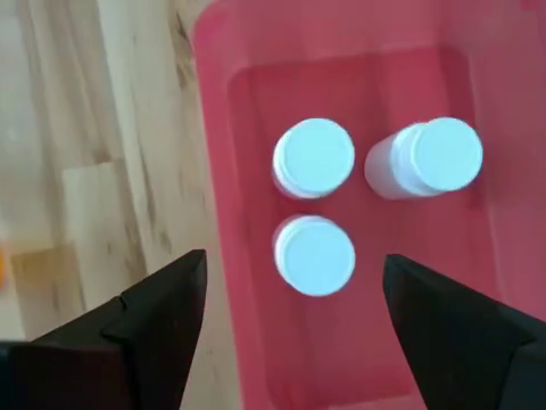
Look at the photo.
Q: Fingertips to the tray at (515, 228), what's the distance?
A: 7.6in
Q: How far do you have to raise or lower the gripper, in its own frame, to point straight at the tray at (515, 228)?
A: down: 1.4in
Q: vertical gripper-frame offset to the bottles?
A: up: 0.7in
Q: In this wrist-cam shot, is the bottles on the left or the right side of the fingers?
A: right
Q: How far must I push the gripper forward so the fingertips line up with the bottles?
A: 3.0in
